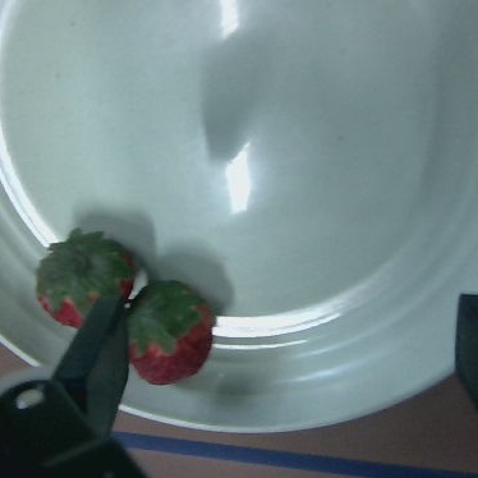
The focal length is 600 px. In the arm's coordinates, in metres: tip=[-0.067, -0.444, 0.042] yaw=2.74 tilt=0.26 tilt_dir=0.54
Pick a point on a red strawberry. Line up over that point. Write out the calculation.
Red strawberry: at (170, 321)
Where the gripper would land: (303, 245)
Offset right in the image ≈ -0.041 m
Offset up in the image ≈ -0.023 m
Image right, in the arm's axes = (cos(yaw), sin(yaw)) = (cos(2.74), sin(2.74)) = (-0.920, 0.391)
Image up, in the arm's axes = (-sin(yaw), cos(yaw)) = (-0.391, -0.920)
Move = offset right × image right + offset up × image up = -0.041 × (-0.920, 0.391) + (-0.023) × (-0.391, -0.920) = (0.047, 0.005) m
Goal = tip + move = (-0.067, -0.444) + (0.047, 0.005) = (-0.020, -0.439) m
Distance to move = √(0.047² + 0.005²) = 0.047 m
Lined up before moving (within 0.02 m)? 0.047 ≥ 0.02, so no
